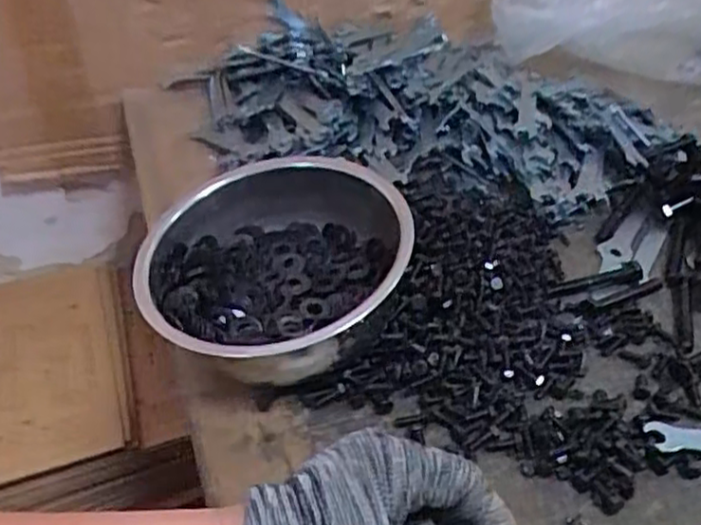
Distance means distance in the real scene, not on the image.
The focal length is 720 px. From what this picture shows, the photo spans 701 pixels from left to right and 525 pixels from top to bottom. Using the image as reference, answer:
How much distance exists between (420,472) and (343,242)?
230 mm

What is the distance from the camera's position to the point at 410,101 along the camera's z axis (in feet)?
2.395

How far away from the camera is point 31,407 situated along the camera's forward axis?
809 mm

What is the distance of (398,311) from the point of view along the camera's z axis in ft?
1.553

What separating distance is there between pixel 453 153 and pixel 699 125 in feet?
1.032

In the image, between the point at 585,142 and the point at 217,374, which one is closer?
the point at 217,374

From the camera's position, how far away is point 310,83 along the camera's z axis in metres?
0.789

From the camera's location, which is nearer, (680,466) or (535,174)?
(680,466)

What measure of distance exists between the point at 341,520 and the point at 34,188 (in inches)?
26.44

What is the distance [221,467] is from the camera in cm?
42.5

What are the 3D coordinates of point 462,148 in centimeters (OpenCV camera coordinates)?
(10.4, -10.6, 66.5)

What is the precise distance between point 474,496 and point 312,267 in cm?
22.7

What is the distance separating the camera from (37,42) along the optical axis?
27.46 inches

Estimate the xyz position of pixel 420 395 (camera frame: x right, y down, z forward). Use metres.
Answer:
(0.044, 0.084, 0.451)

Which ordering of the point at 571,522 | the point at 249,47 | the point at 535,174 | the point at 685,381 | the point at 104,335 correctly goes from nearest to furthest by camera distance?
1. the point at 571,522
2. the point at 685,381
3. the point at 535,174
4. the point at 249,47
5. the point at 104,335

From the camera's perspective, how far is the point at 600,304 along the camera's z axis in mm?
522

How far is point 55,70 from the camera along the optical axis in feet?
2.369

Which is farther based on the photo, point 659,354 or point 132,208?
point 132,208

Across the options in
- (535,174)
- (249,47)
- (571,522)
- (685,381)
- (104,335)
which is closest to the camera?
(571,522)

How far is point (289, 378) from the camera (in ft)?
1.445

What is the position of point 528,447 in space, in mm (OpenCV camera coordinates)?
(104, 108, 414)

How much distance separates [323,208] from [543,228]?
0.648 feet

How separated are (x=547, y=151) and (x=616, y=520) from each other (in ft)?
1.265
